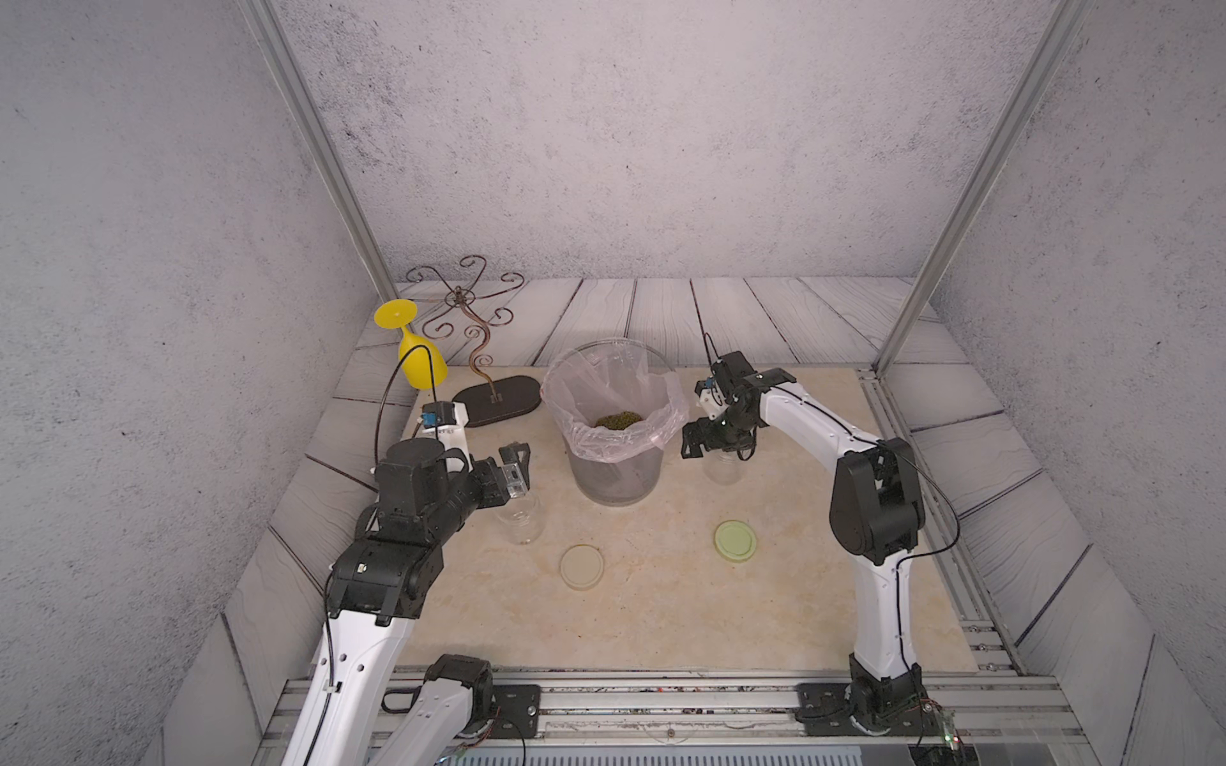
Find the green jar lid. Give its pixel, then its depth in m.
(734, 539), 0.926 m
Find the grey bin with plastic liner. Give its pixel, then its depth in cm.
(587, 380), 93.2 cm
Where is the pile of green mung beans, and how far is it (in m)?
(625, 418), 1.028 m
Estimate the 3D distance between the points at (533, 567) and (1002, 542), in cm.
86.4
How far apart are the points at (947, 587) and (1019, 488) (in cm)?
21.8
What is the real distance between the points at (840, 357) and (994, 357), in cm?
38.6
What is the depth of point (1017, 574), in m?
0.85
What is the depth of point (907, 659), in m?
0.63
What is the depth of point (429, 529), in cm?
50.8
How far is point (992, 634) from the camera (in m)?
0.84
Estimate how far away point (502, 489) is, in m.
0.60
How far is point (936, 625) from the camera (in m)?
0.83
